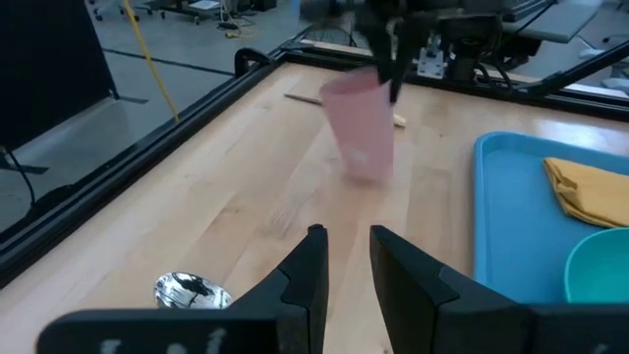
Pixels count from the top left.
The distance from the gripper fingertips to the cup @ (358, 128) is what? Reply in plain English.
About 22.5 centimetres.
